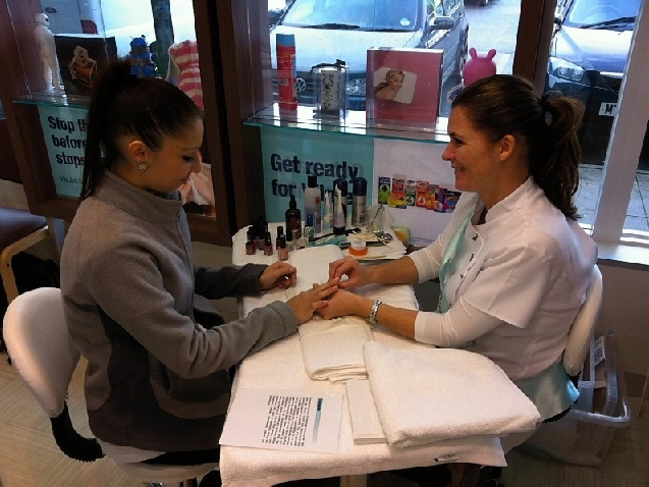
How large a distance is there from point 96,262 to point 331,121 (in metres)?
1.06

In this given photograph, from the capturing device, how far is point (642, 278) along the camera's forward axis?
1.96 metres

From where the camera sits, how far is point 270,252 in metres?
1.73

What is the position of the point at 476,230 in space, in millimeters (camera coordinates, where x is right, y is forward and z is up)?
(377, 1393, 32)

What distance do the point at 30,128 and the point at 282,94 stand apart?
112cm

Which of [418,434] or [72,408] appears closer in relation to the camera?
[418,434]

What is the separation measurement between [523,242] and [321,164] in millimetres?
1005

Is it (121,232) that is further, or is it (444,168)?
(444,168)

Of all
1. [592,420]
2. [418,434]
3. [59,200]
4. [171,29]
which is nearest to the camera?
[418,434]

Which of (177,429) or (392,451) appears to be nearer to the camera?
(392,451)

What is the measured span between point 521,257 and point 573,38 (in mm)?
1065

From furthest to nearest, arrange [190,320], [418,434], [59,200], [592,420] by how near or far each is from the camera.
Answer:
1. [59,200]
2. [592,420]
3. [190,320]
4. [418,434]

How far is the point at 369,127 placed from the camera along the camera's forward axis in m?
1.85

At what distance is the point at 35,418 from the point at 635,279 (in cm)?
227

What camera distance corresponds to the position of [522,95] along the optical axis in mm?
1220

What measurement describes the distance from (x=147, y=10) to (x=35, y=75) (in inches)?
22.8

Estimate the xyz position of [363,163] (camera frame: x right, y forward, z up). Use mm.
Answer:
(138, 2008, 286)

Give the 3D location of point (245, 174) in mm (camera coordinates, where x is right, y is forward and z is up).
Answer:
(-283, 2002, 245)

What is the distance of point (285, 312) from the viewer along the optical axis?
4.24 feet

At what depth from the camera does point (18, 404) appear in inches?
87.2

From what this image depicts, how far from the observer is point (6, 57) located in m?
2.13

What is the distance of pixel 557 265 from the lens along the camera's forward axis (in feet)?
3.98

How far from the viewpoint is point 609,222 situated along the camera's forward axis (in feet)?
6.66
